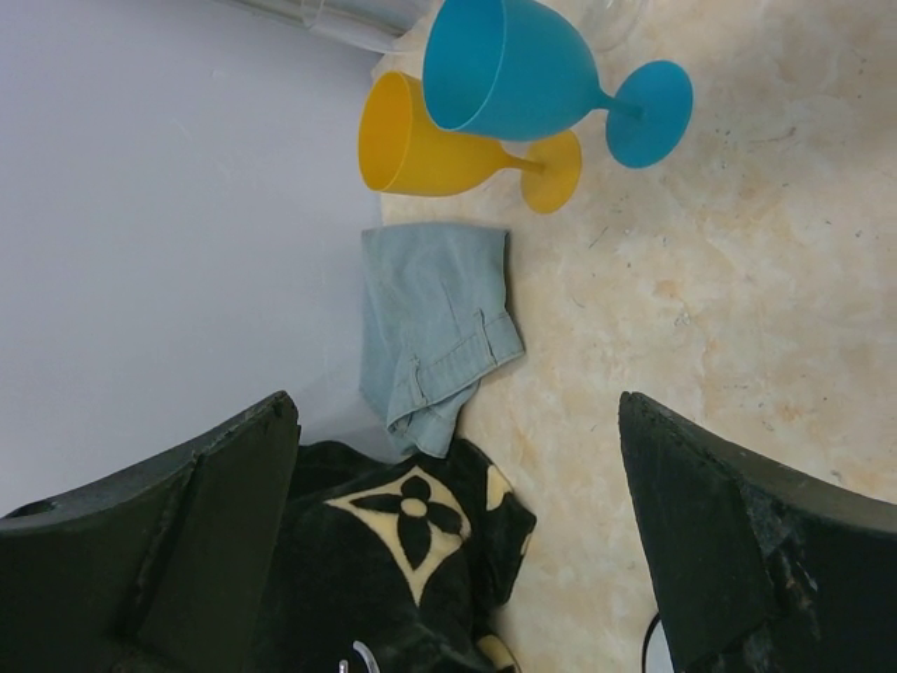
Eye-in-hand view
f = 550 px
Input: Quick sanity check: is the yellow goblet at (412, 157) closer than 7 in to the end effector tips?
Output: no
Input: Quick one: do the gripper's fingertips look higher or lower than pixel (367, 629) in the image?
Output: The gripper's fingertips are higher in the image.
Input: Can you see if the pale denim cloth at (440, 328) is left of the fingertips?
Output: yes
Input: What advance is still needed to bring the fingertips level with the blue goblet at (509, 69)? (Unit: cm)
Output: Looks like 20.6 cm.
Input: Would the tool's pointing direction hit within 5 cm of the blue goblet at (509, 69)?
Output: yes
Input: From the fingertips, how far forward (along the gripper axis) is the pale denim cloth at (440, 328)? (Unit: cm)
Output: Roughly 30.1 cm.
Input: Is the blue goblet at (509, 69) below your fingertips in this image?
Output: No.
